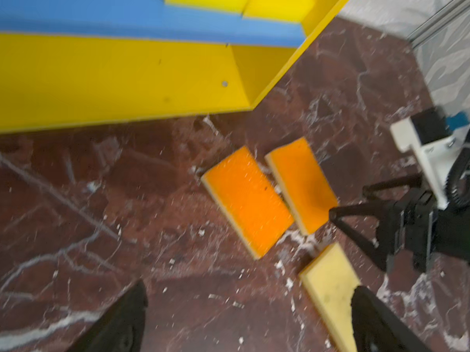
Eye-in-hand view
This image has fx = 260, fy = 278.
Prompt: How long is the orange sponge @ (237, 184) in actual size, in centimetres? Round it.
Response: 11

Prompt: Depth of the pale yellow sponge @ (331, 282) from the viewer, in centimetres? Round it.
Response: 33

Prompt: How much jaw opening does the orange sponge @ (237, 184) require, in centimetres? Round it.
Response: 7

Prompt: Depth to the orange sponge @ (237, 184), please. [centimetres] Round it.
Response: 32

